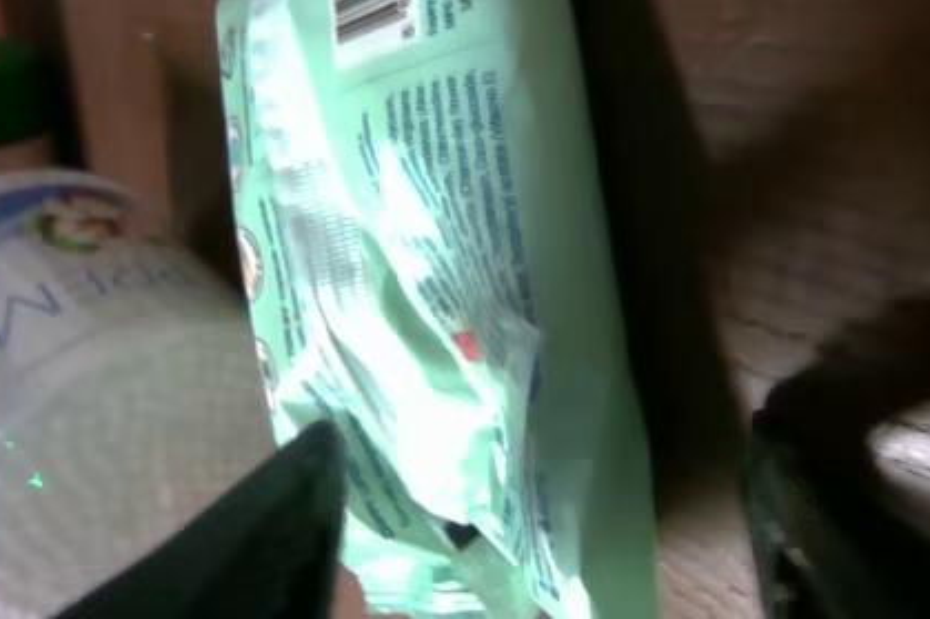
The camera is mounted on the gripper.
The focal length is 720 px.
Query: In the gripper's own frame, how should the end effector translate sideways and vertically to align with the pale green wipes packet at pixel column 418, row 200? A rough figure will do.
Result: Shift 1 cm left and 4 cm up.
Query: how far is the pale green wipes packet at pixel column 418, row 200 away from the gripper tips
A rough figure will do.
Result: Estimated at 4 cm.
